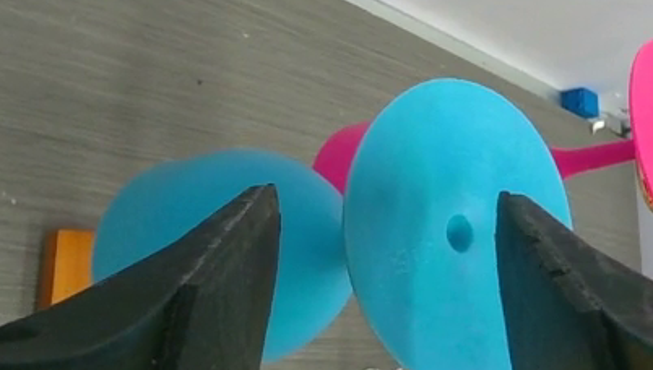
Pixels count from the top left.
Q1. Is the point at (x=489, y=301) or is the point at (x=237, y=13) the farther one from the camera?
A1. The point at (x=237, y=13)

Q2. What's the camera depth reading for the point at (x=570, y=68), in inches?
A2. 32.6 inches

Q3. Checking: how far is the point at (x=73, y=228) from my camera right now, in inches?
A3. 17.5 inches

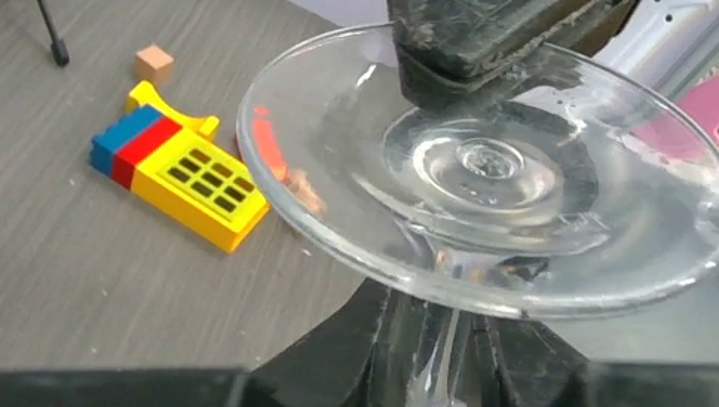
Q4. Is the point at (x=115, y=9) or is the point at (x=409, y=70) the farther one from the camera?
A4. The point at (x=115, y=9)

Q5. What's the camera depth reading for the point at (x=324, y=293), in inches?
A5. 22.1 inches

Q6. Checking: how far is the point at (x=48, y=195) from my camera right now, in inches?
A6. 20.7 inches

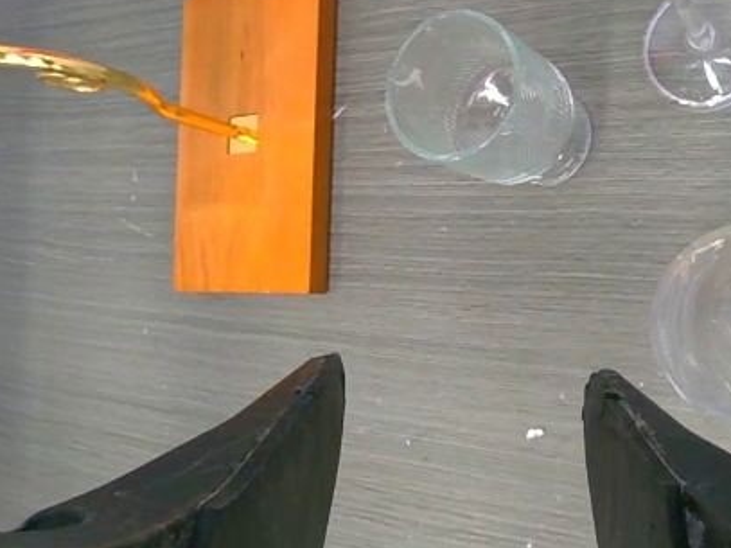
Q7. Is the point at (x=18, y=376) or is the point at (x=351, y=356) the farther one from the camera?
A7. The point at (x=18, y=376)

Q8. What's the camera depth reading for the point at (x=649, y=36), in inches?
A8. 15.8 inches

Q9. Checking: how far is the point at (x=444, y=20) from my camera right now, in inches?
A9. 13.6 inches

